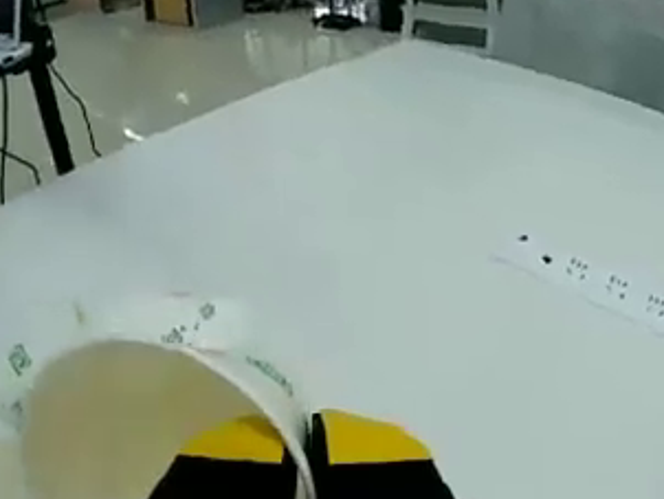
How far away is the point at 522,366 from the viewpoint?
1.021 feet

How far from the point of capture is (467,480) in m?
0.25

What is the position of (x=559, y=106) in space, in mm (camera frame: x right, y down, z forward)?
(403, -236, 714)

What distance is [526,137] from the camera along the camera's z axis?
60.8 centimetres

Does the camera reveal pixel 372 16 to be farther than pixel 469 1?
Yes

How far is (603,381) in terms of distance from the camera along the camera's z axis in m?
0.29

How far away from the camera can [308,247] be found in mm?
419

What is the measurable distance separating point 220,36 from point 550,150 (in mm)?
3866

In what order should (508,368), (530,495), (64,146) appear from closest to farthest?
(530,495) < (508,368) < (64,146)

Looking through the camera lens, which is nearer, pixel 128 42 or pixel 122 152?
pixel 122 152

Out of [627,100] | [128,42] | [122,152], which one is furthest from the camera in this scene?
[128,42]

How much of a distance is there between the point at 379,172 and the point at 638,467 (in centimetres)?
40.5

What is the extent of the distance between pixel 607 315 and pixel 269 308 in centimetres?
28.4

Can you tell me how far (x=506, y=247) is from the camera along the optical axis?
16.43 inches

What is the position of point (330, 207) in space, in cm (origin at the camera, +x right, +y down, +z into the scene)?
(-0.1, -4.2, 46.8)

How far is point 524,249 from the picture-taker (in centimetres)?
41.6

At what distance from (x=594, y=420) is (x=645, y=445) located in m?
0.05

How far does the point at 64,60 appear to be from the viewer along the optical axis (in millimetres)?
3409

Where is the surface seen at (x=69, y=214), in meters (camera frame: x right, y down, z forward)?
(-0.287, -0.031, 0.449)

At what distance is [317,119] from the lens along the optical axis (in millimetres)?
641

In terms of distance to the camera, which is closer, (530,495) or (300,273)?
(530,495)

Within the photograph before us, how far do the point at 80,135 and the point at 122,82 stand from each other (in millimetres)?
820

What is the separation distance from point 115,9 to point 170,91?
3.53m
